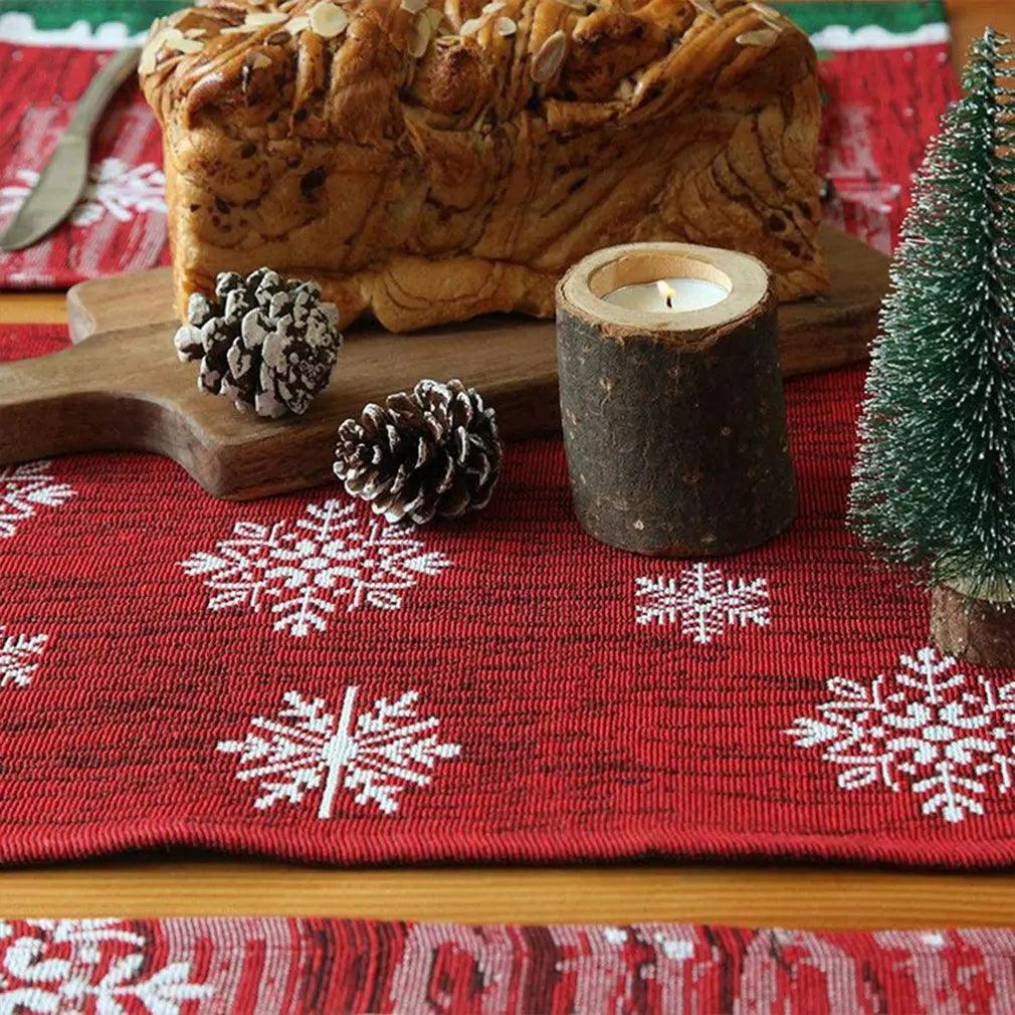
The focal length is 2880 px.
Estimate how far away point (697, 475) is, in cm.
80.2
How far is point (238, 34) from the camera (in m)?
0.859
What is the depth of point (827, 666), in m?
0.765
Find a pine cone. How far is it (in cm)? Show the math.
Location: (263, 341)
Opposite edges: (188, 321), (334, 362)
Size in the image = √((334 − 188)² + (362 − 321)²) = 152 px
True size ≈ 4.4 cm
Depth = focal length × true size ÷ size in the image = 2880 × 4.4 ÷ 152 = 83.4 cm
